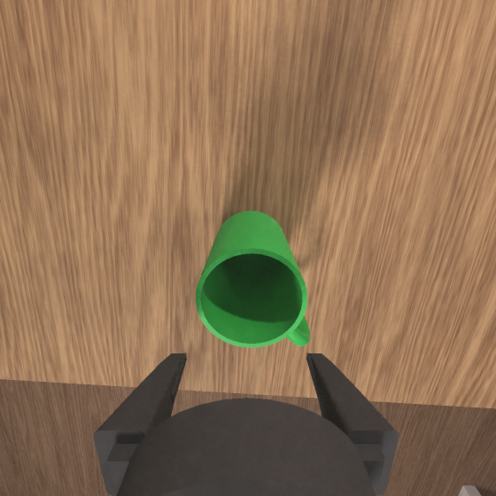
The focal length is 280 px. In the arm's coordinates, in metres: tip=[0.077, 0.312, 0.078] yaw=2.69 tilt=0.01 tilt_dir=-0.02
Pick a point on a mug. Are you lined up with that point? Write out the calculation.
Mug: pixel (252, 285)
Spot straight below the gripper: (247, 271)
Gap right in the picture ≈ 0.005 m
Gap up in the picture ≈ -0.005 m
Picture right, in the arm's axes = (cos(yaw), sin(yaw)) = (cos(2.69), sin(2.69)) = (-0.900, 0.436)
Picture up, in the arm's axes = (-sin(yaw), cos(yaw)) = (-0.436, -0.900)
Move = gap right × picture right + gap up × picture up = 0.005 × (-0.900, 0.436) + (-0.005) × (-0.436, -0.900) = (-0.002, 0.007) m
Goal = tip + move = (0.077, 0.312) + (-0.002, 0.007) = (0.075, 0.319) m
Distance to move = √((-0.002)² + 0.007²) = 0.007 m
Lined up (within 0.02 m)? 0.007 < 0.02, so yes
